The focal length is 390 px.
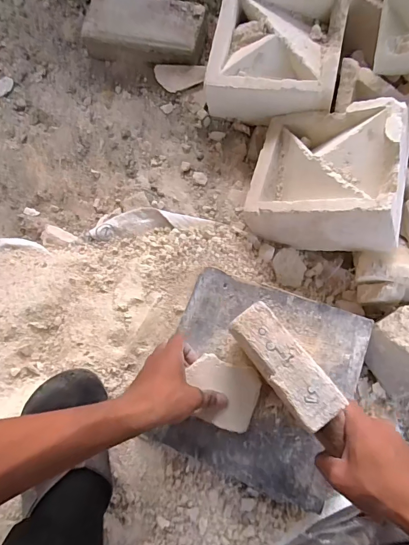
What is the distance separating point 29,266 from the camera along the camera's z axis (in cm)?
61.1

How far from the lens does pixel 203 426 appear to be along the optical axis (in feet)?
1.621

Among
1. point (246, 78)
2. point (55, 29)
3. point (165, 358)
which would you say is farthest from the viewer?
point (55, 29)

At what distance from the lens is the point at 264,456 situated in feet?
1.588

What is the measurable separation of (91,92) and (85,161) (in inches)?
5.63

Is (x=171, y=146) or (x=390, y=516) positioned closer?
(x=390, y=516)

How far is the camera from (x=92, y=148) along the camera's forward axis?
699 mm

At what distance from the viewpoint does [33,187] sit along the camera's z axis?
680mm

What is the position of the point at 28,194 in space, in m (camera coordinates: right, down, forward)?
(-0.307, -0.136, 0.679)

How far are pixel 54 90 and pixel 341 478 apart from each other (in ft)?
2.525

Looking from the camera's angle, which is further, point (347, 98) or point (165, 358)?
point (347, 98)

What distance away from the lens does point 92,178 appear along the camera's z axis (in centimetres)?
68.0

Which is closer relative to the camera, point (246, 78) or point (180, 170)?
point (246, 78)

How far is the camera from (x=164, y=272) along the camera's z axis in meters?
0.574

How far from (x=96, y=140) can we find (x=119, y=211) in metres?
0.167

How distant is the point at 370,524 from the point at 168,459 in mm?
279

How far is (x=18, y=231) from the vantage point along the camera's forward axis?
668 mm

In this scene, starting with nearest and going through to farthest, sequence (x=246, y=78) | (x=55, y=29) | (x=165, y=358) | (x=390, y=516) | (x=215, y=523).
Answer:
(x=390, y=516), (x=165, y=358), (x=215, y=523), (x=246, y=78), (x=55, y=29)

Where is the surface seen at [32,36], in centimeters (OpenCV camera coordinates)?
(-34.4, -47.1, 77.8)

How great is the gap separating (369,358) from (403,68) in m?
0.425

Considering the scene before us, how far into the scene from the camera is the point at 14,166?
2.270 ft

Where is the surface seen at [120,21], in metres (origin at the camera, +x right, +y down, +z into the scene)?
(-0.149, -0.445, 0.693)

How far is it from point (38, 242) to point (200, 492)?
0.450 meters
